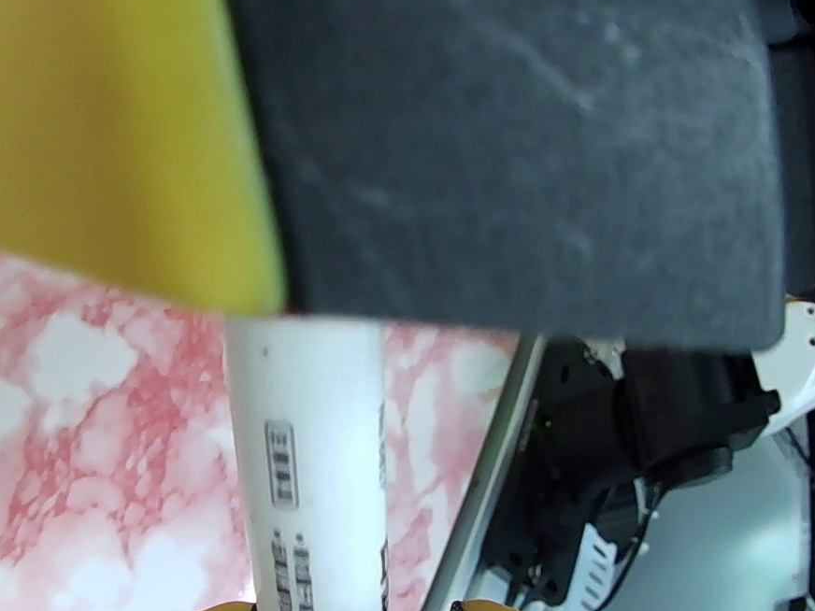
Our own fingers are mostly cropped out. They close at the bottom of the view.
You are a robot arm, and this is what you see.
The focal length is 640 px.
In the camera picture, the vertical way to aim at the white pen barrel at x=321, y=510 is up.
